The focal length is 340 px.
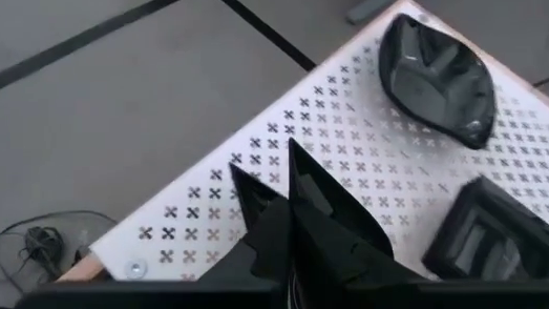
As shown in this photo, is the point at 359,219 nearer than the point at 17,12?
Yes

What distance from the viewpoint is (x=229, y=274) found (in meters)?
0.060

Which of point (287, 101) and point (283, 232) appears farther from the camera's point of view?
point (287, 101)

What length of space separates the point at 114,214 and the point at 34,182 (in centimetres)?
28.0

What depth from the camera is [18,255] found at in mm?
947

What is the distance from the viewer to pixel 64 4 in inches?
55.66

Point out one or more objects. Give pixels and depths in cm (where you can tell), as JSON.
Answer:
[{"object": "oval plate", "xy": [439, 74], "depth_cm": 22.7}, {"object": "square plate", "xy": [499, 231], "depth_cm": 18.2}, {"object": "small glossy black plate", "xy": [313, 189]}]

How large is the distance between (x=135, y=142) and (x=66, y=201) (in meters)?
0.295

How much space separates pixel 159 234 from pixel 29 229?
108.0 centimetres

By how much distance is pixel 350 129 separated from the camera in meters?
0.216

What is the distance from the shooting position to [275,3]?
68.66 inches

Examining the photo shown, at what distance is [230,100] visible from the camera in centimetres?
139.4

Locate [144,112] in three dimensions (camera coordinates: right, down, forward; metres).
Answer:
(-0.493, -0.157, 1.266)

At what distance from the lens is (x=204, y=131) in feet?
4.242

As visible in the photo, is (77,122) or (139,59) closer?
(77,122)

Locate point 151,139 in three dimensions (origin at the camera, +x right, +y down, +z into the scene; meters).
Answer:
(-0.449, -0.055, 1.223)

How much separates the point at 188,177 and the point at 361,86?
13.4 cm

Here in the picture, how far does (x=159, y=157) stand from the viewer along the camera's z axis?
1.199 meters
